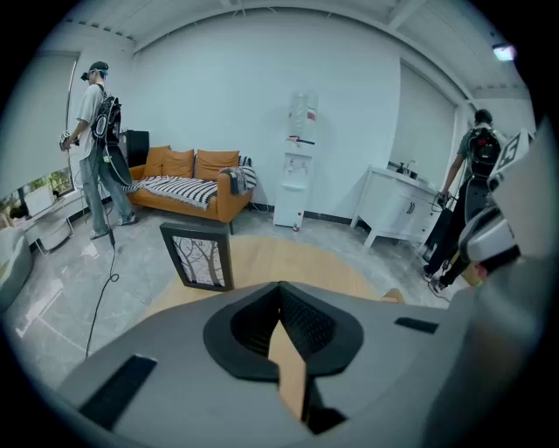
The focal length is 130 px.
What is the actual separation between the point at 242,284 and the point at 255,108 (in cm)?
158.1

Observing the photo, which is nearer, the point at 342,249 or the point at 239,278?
the point at 239,278

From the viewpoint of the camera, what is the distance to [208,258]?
202 millimetres

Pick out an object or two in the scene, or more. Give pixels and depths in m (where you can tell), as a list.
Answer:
- wall (218, 88)
- water dispenser (295, 189)
- black-and-white striped throw (179, 189): 0.989 m
- sofa (179, 163): 1.244 m

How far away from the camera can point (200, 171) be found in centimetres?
127.4

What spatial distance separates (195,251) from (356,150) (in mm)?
1662

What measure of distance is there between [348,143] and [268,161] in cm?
89.8

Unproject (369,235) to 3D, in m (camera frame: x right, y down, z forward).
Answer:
(0.959, 0.165, 1.209)

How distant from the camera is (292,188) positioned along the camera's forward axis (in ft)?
3.865

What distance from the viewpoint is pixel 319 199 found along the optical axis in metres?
1.529

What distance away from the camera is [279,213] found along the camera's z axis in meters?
1.302

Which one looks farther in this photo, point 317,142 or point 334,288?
point 317,142

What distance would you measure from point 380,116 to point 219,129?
1.815 m

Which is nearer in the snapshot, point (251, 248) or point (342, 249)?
point (251, 248)

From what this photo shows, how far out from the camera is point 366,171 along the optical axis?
132.0cm

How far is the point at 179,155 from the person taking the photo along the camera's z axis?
1235 mm

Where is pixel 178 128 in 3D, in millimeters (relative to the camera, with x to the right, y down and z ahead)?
(-1262, -1167, 1233)

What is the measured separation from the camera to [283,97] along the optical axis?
1060 mm
